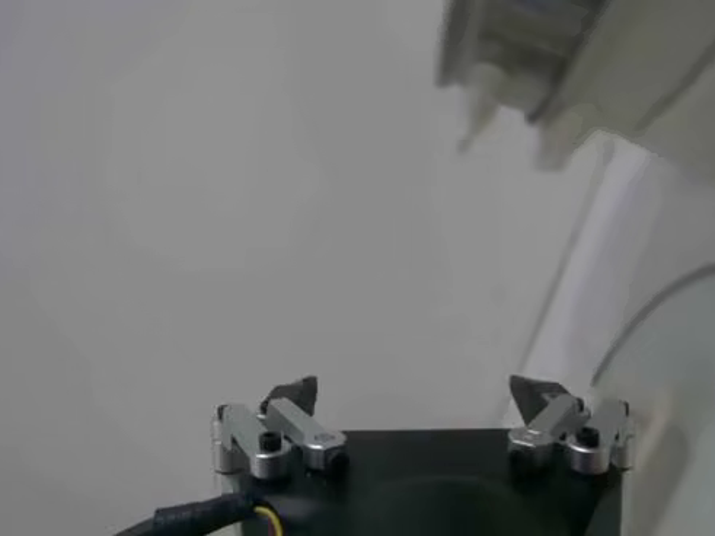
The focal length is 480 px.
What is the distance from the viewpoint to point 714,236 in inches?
12.48

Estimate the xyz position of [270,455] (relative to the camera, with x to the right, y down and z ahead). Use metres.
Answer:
(-0.027, 0.059, 0.151)

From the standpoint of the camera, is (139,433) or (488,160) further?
(139,433)

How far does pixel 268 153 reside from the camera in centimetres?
68.4

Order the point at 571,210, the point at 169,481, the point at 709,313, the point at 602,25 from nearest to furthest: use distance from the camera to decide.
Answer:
the point at 602,25, the point at 709,313, the point at 571,210, the point at 169,481

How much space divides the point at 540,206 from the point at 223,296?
1.531ft

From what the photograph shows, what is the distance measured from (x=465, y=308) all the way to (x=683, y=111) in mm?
437

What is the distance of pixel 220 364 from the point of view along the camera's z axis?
0.72 meters

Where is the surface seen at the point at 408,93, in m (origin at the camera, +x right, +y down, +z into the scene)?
(0.070, -0.236, 0.647)

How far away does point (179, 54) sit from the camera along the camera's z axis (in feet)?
2.27

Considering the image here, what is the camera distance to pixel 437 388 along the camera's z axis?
2.201 feet

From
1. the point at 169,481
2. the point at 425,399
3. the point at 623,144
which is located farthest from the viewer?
the point at 169,481

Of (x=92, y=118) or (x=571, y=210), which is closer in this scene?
(x=571, y=210)

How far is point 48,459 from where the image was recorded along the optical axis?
78.1 cm

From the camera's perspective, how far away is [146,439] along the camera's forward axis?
0.75m

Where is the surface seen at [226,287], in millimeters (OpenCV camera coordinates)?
(-190, 29, 710)

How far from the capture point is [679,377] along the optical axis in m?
0.29

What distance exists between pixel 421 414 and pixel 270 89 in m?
0.50

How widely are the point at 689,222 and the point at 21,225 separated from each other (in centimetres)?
85.7

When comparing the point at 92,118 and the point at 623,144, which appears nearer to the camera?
the point at 623,144

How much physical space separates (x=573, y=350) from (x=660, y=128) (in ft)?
0.95

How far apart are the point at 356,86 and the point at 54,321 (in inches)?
22.58

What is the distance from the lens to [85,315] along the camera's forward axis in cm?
74.7
